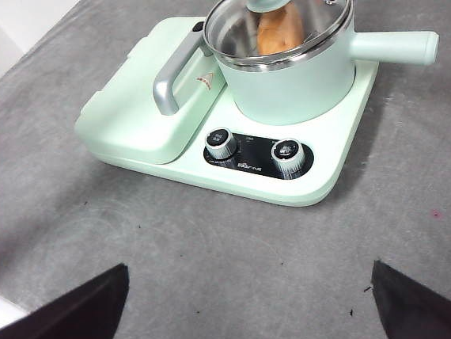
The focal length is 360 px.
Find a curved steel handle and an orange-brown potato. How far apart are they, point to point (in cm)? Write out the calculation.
Curved steel handle: pixel (167, 75), depth ≈ 41.3 cm
Orange-brown potato: pixel (279, 28), depth ≈ 38.1 cm
Gap across the image ≈ 13.3 cm
Depth gap = 41.3 - 38.1 = 3.2 cm
Total distance = √(gap across the image² + depth gap²) = √(13.3² + 3.2²) = 13.7 cm
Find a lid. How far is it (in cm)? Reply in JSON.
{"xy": [230, 33], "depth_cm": 41.5}
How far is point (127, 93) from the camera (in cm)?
48.2
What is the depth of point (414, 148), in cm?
41.4
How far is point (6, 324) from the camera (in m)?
0.432
